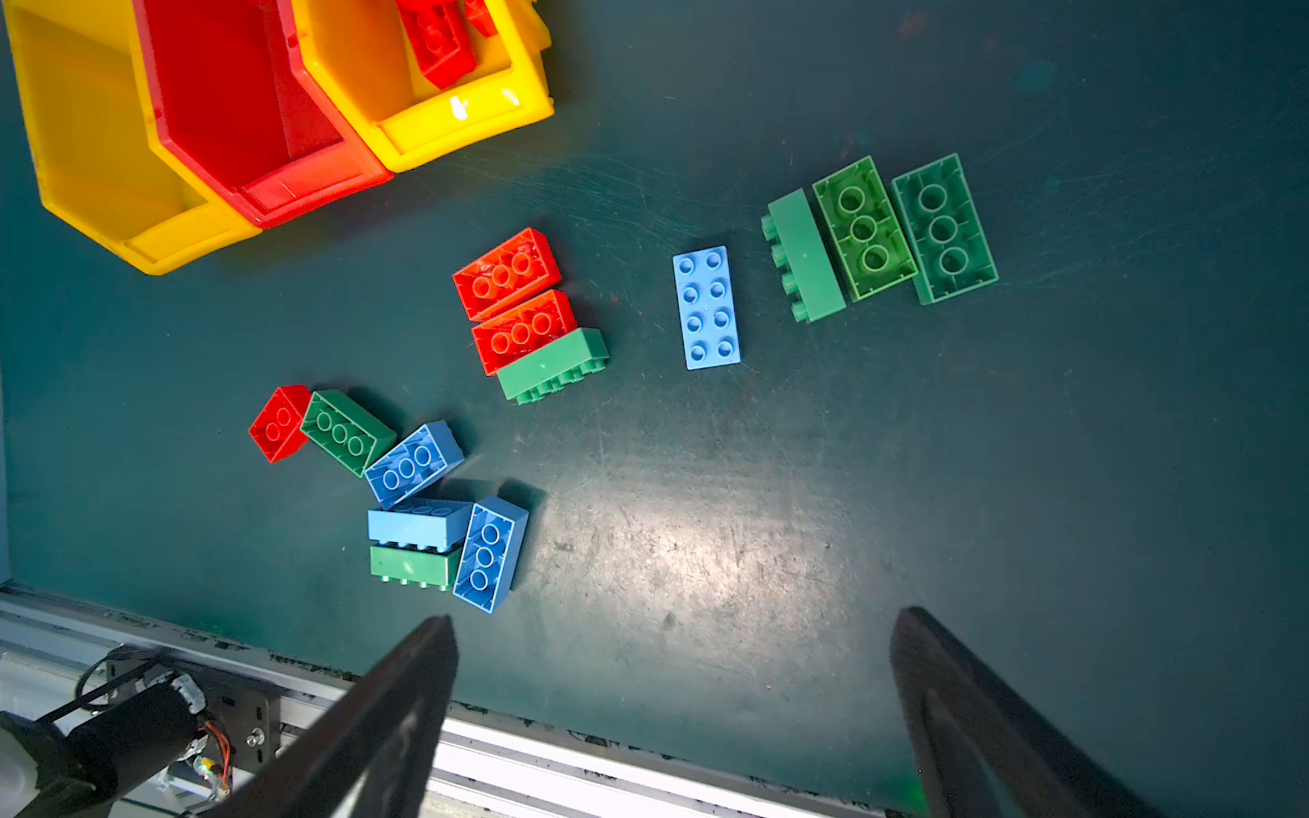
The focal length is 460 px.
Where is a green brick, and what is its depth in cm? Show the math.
Pixel: (866, 231)
Edges: (838, 171), (886, 288)
Apparent size = √((886 - 838)² + (288 - 171)²) = 126 px
True size ≈ 6.4 cm
Distance = focal length × true size / apparent size = 460 × 6.4 / 126 = 23.4 cm
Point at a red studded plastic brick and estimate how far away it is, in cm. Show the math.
Pixel: (515, 270)
Edges: (492, 250), (519, 302)
Apparent size = √((519 - 492)² + (302 - 250)²) = 59 px
True size ≈ 3.9 cm
Distance = focal length × true size / apparent size = 460 × 3.9 / 59 = 30.4 cm
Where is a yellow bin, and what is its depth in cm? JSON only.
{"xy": [116, 185], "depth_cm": 34.4}
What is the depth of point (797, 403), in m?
0.276
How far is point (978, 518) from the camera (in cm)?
25.5
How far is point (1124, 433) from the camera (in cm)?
23.7
